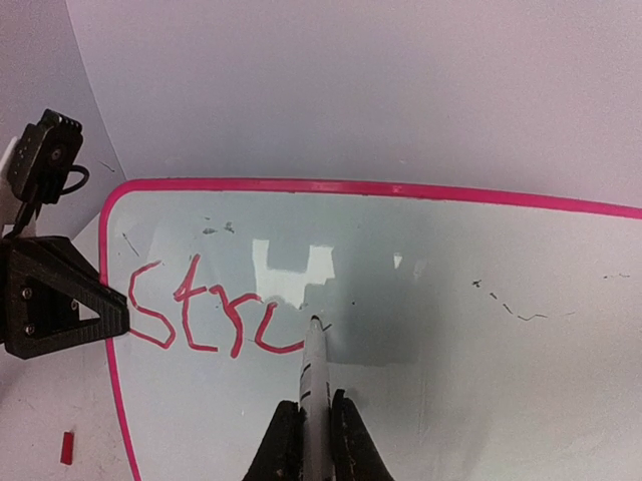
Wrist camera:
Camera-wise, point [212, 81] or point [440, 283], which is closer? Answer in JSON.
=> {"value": "point [440, 283]"}
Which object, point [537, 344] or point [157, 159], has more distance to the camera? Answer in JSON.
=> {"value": "point [157, 159]"}
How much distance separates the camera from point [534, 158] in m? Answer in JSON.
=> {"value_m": 0.422}
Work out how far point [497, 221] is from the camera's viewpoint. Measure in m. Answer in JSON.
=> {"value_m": 0.137}
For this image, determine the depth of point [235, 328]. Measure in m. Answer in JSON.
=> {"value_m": 0.156}
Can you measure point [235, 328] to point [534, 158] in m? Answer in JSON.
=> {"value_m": 0.472}
